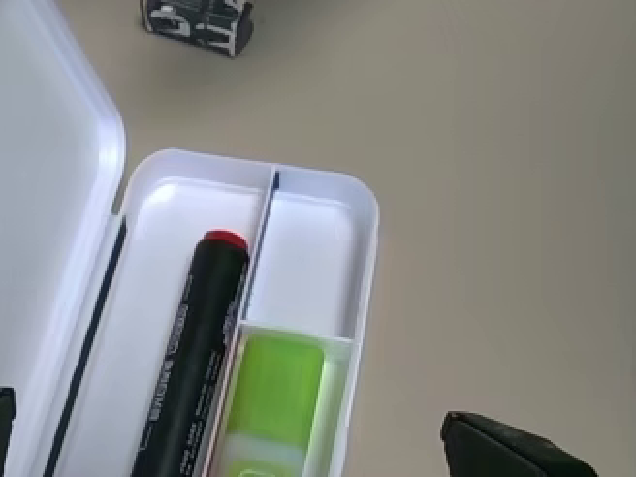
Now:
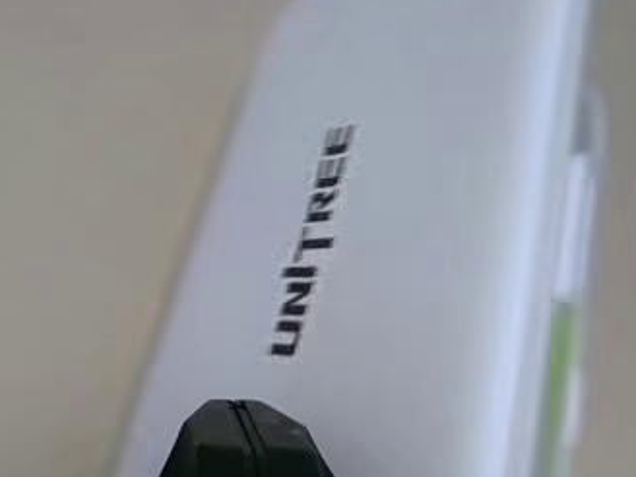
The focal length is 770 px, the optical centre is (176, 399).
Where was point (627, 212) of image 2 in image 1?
[408, 292]
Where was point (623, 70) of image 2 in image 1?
[414, 169]
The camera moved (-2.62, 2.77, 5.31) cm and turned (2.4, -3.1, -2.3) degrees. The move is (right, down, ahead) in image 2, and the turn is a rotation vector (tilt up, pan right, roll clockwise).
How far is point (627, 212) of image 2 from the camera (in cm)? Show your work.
Match in image 1: (408, 292)
Lens distortion: small
With the camera's turn undone = (408, 292) rotated by (-2.4, 3.1, 2.3) degrees = (457, 333)
Parallax in x = 457 - 627 = -170 px
Pixels from centre = 457 - 176 = 281 px
Depth = (focal length * move right - pixels from centre * move ahead) / parallax = (770 * (-2.62) - 281 * 5.31) / (-170) = (-2017.4 - 1492.11) / (-170) = -3509.51 / (-170) = 20.6 cm
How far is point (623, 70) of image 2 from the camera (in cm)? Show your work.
Match in image 1: (414, 169)
Lens distortion: small
With the camera's turn undone = (414, 169) rotated by (-2.4, 3.1, 2.3) degrees = (466, 210)
Parallax in x = 466 - 623 = -157 px
Pixels from centre = 466 - 176 = 290 px
Depth = (focal length * move right - pixels from centre * move ahead) / parallax = (770 * (-2.62) - 290 * 5.31) / (-157) = (-2017.4 - 1539.9) / (-157) = -3557.3 / (-157) = 22.7 cm
